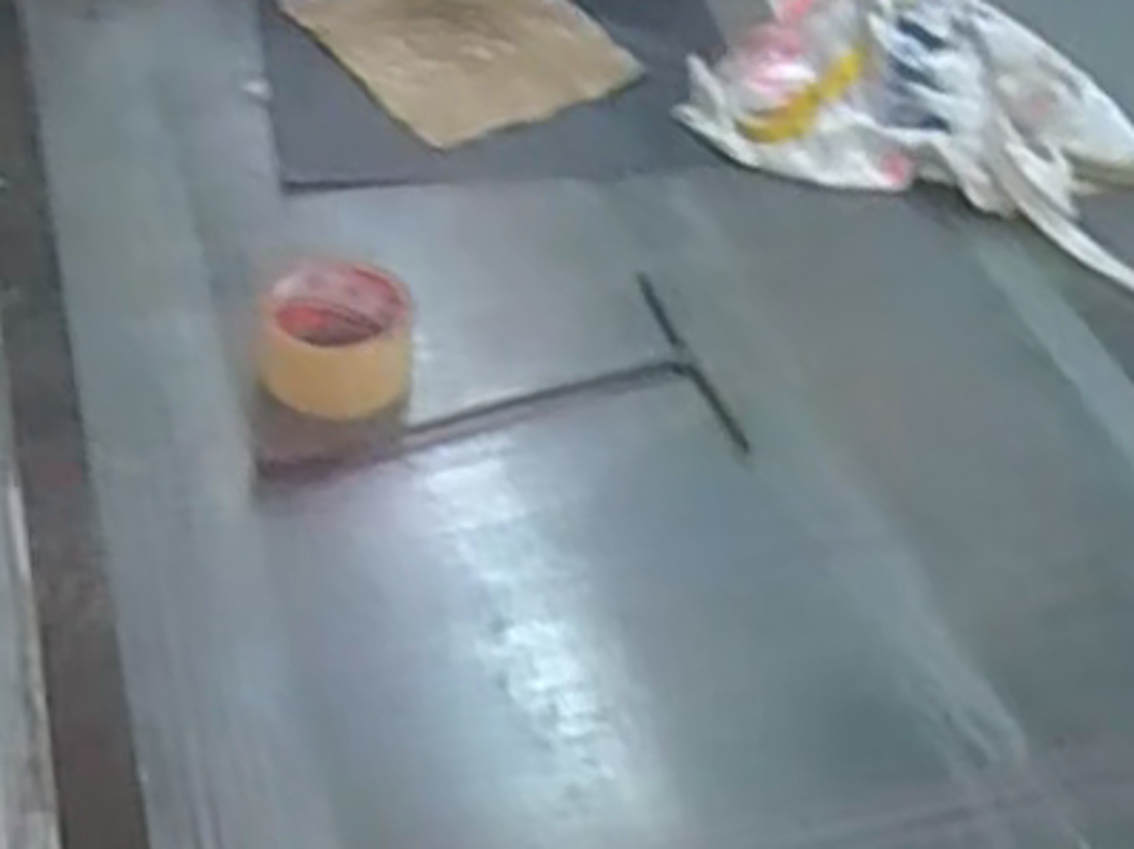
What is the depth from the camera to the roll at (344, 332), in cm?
99.9
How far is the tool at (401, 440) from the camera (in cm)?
99.4
